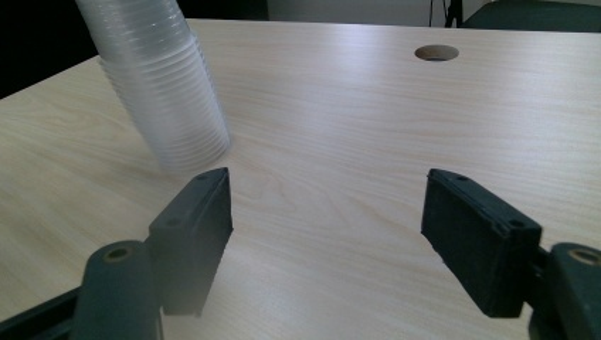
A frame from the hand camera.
What's the z-distance of the table @ (340, 142) from the camera? Answer: 26.5 cm
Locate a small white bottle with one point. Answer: Not in the image
